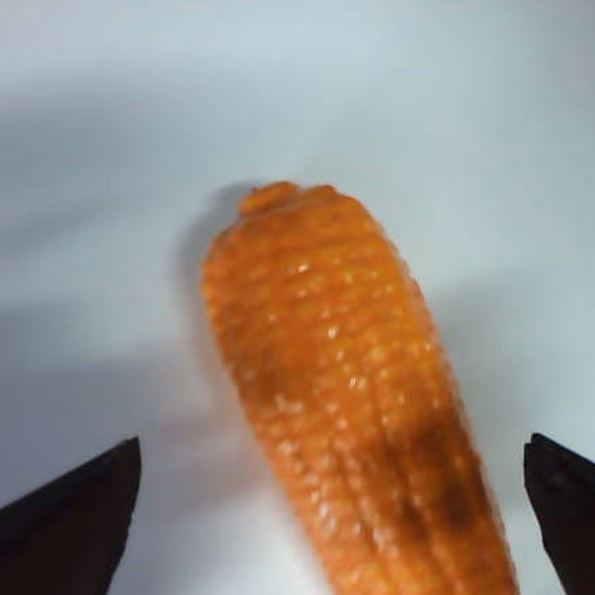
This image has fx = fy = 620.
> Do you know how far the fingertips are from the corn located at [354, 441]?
around 0.7 centimetres
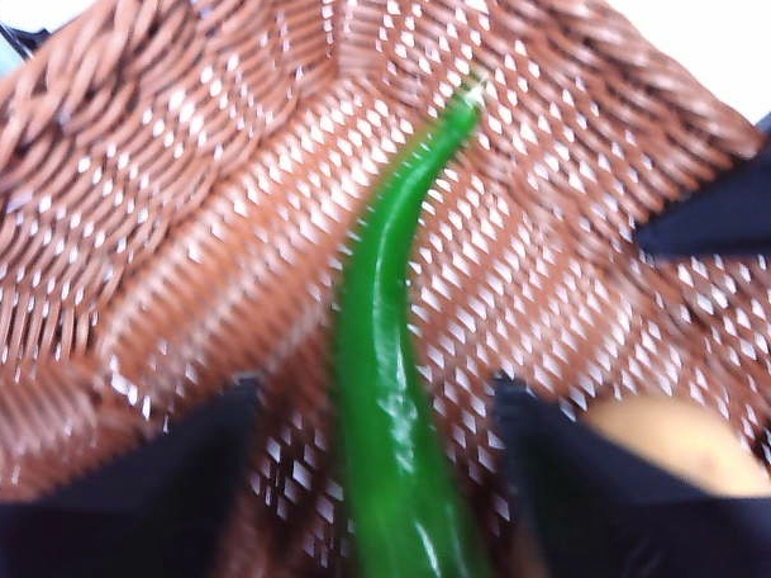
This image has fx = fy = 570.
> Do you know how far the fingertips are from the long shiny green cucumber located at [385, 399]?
around 1.0 centimetres
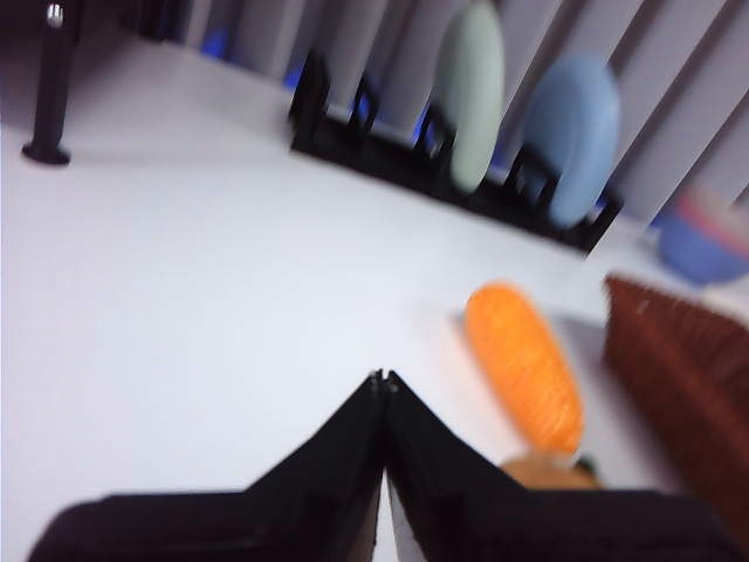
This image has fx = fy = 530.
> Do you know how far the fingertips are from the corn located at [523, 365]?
around 21.8 centimetres
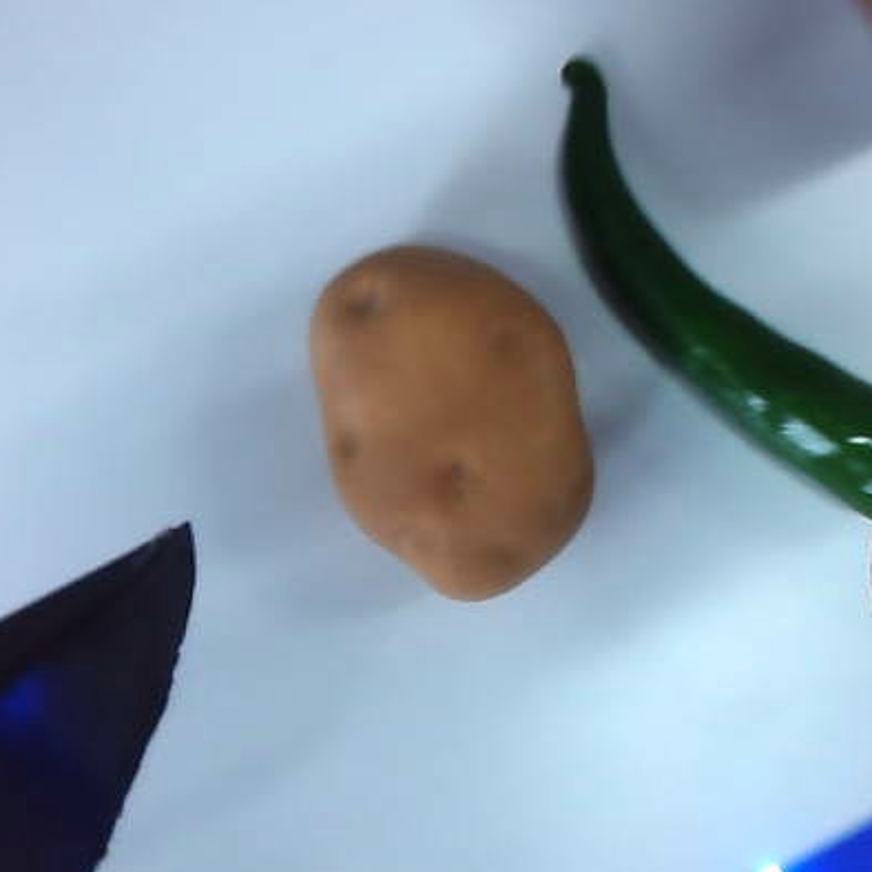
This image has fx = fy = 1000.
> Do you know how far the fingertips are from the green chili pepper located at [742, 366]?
around 13.4 centimetres
